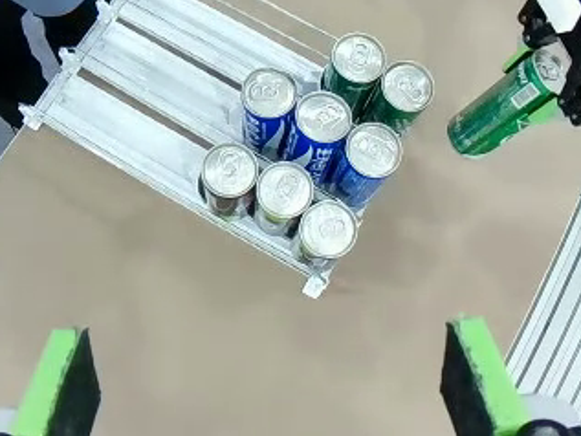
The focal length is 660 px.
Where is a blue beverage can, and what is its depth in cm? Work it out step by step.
Position in the image: (270, 88)
Opposite edges: (244, 113), (292, 113)
Apparent size = 292 - 244 = 48 px
Physical size ≈ 4.4 cm
Distance from the camera = focal length * physical size / apparent size = 660 * 4.4 / 48 = 60.5 cm
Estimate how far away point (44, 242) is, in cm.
67.1
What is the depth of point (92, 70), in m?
0.721
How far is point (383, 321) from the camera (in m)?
0.676
